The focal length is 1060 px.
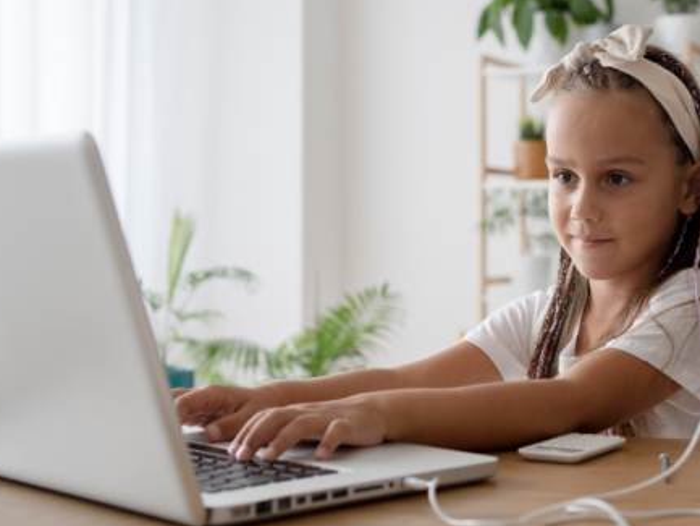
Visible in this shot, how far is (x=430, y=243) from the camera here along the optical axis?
146 inches

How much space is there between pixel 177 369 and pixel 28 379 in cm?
242

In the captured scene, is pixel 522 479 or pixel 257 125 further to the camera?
pixel 257 125

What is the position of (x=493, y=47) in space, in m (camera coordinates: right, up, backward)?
(0.49, 0.73, -3.56)

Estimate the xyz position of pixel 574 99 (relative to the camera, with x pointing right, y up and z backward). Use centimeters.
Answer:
(25, 18, -118)

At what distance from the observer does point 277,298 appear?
12.4 feet

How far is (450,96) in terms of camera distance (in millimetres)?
3653

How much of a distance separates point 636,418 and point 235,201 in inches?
112

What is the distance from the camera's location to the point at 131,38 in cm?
353

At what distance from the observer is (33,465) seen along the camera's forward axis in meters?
0.75

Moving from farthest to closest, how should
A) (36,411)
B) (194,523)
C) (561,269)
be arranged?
1. (561,269)
2. (36,411)
3. (194,523)

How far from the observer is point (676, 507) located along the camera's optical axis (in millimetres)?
644

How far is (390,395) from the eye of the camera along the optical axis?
88cm

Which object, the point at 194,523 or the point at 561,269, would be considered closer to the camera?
the point at 194,523

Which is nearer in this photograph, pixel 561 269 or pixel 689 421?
pixel 689 421

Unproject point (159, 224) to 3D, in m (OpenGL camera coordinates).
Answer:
(-0.64, 0.13, -3.60)

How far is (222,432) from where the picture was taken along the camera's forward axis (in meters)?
0.89

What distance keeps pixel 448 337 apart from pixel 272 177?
2.77 feet

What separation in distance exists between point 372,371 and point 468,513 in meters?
0.54

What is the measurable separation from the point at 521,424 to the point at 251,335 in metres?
2.96

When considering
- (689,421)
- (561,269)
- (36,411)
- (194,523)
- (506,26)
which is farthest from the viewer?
(506,26)

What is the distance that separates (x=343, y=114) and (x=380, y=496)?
330 cm

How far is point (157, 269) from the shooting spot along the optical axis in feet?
11.7
